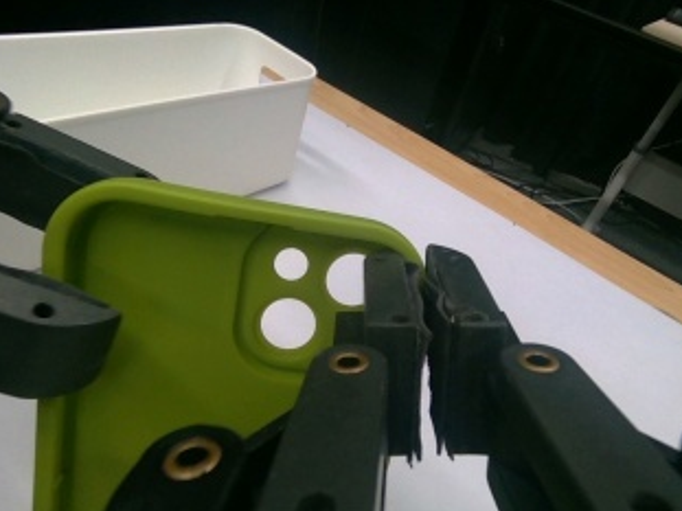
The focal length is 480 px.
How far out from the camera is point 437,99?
153.9 cm

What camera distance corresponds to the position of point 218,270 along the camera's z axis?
0.092m

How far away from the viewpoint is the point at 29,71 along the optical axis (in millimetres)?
309

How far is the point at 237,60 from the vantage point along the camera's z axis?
1.352ft

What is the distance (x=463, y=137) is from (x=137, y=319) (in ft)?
6.024

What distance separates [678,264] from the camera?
1.704 meters

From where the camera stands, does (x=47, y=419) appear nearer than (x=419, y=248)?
Yes

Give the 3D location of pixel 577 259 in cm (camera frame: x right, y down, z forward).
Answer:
(22.3, 0.4, 43.5)

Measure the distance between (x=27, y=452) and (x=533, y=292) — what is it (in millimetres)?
324

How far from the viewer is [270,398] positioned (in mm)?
96

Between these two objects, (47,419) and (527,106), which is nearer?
(47,419)

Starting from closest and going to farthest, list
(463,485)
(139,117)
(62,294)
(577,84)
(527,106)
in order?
(62,294)
(463,485)
(139,117)
(577,84)
(527,106)

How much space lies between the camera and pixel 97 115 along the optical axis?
0.244 meters

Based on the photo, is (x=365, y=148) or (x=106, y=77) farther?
(x=365, y=148)

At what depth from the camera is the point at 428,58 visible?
1.473m

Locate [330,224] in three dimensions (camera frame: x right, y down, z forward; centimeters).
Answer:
(-0.2, -0.6, 8.7)

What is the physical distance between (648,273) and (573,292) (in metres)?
0.137

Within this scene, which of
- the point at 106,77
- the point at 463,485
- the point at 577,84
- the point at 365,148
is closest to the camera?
the point at 463,485

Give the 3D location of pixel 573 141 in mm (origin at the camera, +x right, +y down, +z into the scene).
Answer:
(917, -450, 1818)

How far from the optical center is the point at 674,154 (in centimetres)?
159.6

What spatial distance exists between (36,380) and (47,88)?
0.990ft

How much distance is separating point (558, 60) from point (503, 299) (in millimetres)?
1697

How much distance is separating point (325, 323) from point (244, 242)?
2.3 cm
